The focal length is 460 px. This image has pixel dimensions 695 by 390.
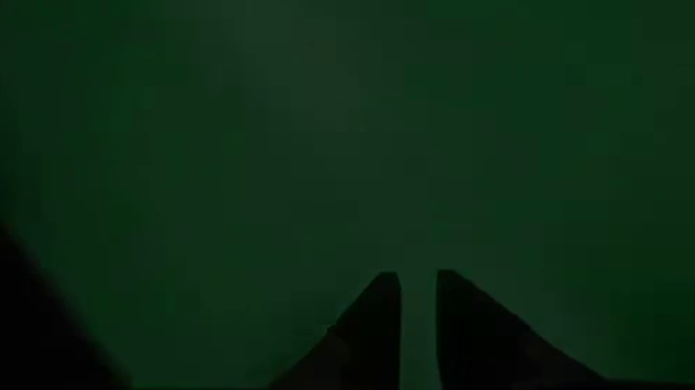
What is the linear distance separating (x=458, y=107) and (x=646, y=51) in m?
0.114

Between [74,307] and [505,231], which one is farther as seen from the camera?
[74,307]

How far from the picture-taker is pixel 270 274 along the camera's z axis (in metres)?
0.315

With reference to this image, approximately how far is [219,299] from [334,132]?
14.0 cm

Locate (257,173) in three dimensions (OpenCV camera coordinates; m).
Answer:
(-0.059, -0.014, 0.310)

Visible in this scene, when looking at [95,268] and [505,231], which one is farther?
[95,268]

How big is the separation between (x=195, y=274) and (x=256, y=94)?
0.427 ft

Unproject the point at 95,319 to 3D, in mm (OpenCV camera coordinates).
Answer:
(-182, 90, 335)

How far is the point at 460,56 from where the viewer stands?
286 millimetres

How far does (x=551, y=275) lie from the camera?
0.290m

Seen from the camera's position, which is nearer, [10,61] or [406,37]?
[406,37]

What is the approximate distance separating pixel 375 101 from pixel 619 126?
0.150 meters

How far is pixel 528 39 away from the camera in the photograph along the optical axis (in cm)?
28.0

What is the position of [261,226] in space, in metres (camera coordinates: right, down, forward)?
(-0.057, 0.021, 0.313)

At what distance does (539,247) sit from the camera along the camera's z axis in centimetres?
28.9

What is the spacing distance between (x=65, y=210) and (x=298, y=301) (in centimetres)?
17.8

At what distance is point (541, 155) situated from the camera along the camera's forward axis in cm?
28.4

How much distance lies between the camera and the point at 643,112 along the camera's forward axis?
10.78 inches

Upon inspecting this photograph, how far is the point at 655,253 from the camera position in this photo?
11.01 inches

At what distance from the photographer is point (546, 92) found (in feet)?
0.921

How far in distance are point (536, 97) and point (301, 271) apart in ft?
0.615
